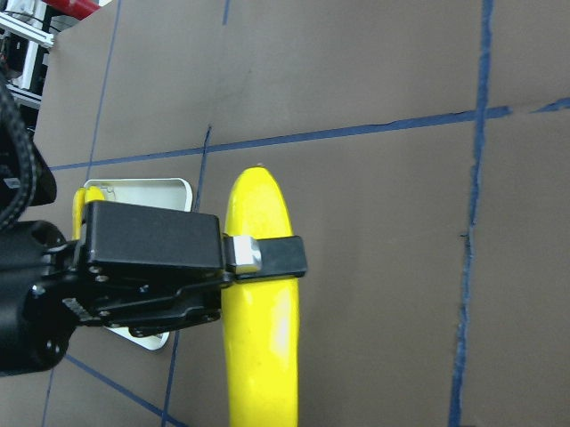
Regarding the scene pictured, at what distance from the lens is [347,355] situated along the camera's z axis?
422 millimetres

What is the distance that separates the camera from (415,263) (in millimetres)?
392

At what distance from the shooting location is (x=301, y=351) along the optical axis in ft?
1.51

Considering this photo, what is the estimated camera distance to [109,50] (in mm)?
931

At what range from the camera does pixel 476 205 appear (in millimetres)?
365

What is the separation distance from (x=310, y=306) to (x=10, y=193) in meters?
0.33

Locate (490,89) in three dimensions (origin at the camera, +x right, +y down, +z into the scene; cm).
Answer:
(18.6, -11.2, 37.4)

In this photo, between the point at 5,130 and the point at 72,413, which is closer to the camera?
the point at 5,130

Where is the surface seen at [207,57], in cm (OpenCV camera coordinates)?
(-12.8, -25.4, 67.5)

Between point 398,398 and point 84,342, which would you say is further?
point 84,342

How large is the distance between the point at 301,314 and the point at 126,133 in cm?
55.3

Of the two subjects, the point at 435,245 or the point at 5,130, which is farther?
the point at 435,245

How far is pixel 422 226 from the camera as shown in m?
0.39

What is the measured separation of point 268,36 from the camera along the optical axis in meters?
0.59

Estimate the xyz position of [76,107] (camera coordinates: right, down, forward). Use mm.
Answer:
(-512, -257, 1003)

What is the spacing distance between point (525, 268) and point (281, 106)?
34.6 centimetres

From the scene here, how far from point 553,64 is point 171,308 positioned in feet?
1.17

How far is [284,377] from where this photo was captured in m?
0.22

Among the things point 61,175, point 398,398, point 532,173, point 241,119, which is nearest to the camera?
point 532,173

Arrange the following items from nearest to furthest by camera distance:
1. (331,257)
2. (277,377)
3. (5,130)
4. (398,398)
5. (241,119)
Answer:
1. (5,130)
2. (277,377)
3. (398,398)
4. (331,257)
5. (241,119)

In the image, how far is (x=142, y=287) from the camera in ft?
0.68

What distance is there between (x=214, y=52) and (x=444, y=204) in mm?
460

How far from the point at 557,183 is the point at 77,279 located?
0.35 metres
